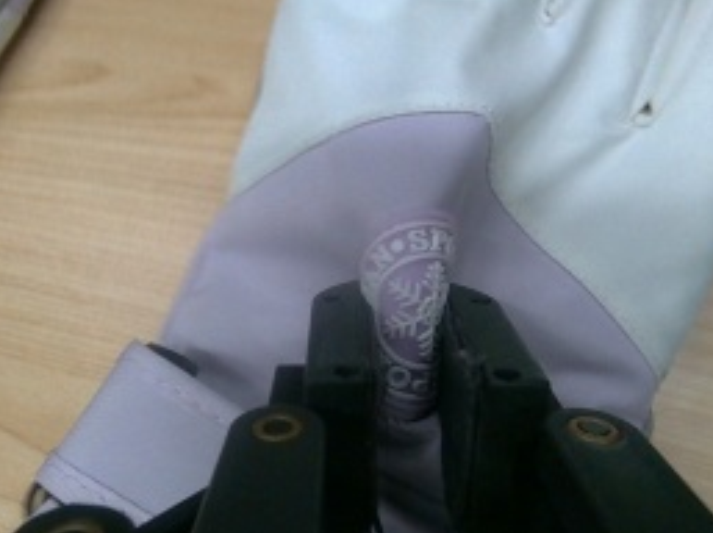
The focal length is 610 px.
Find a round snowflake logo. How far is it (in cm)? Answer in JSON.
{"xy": [406, 301], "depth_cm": 9.1}
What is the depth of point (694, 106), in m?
0.11
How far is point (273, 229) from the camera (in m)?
0.11
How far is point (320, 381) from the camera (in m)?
0.07
